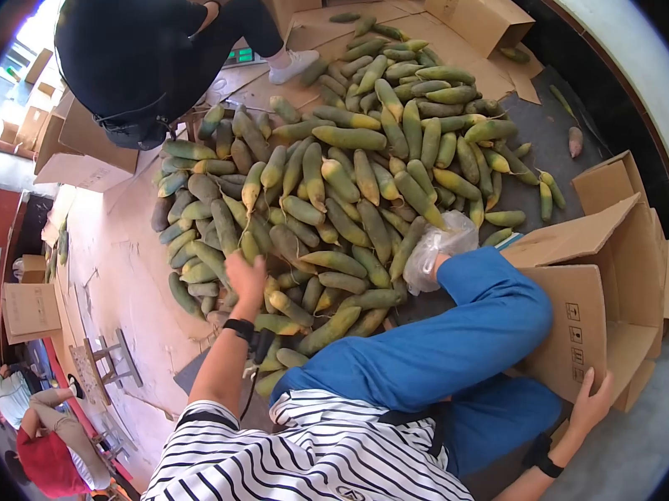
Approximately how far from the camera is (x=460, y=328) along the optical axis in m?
0.325

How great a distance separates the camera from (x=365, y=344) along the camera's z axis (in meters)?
0.382

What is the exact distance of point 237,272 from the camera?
1.631 ft

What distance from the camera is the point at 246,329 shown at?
1.336 feet

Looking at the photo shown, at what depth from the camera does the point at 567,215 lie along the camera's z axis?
2.371 ft

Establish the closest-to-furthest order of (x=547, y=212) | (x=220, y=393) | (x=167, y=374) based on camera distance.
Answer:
(x=220, y=393) → (x=547, y=212) → (x=167, y=374)

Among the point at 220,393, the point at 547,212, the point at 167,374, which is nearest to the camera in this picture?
the point at 220,393

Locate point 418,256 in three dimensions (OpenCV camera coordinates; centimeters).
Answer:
(22.2, 1.4, 65.7)

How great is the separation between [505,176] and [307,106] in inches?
29.77

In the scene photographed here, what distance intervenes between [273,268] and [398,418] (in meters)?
0.568

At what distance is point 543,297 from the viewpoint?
29.0cm

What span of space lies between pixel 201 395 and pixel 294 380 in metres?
0.156

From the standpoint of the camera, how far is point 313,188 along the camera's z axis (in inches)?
26.89

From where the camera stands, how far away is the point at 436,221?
26.97 inches

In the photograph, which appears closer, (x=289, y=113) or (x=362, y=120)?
(x=362, y=120)

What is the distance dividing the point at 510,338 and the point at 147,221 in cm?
117.9

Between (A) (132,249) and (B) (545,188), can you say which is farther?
(A) (132,249)

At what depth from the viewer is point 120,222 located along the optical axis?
87.6 cm

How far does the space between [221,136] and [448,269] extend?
0.839 metres

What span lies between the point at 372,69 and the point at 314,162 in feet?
1.424

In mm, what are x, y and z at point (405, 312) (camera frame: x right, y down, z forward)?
(221, 194, 765)

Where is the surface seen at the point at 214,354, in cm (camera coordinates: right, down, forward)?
(-18.0, 15.4, 33.1)
